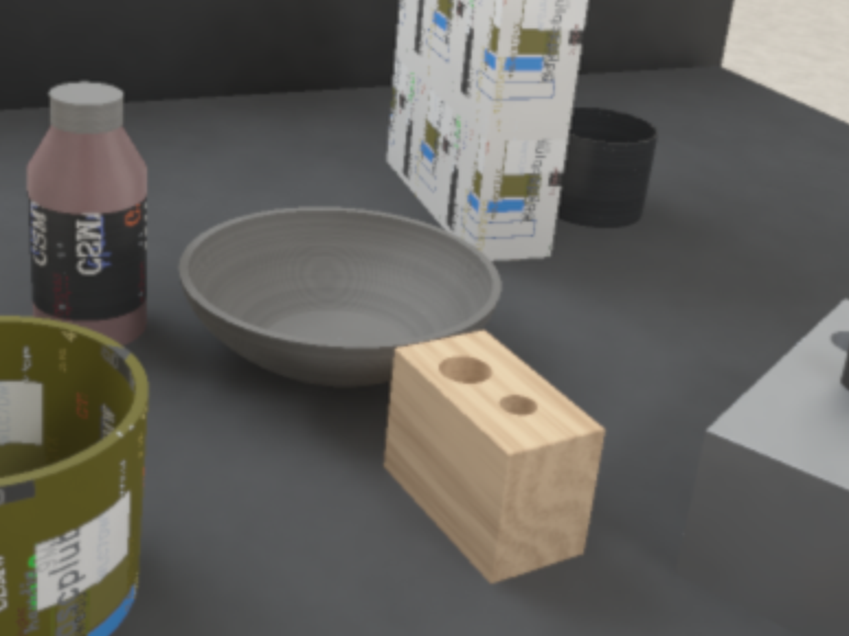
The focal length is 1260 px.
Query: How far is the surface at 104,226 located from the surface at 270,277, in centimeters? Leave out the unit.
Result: 9.5
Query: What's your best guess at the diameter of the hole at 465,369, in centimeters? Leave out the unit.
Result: 2.0
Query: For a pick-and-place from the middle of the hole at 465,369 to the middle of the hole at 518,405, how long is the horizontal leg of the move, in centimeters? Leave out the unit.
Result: 2.9
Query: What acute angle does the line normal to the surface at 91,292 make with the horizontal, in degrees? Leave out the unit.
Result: 0
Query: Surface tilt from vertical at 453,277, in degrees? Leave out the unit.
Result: 36
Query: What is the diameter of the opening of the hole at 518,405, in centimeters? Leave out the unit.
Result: 1.4
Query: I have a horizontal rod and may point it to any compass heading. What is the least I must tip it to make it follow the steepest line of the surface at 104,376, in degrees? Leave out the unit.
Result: 88
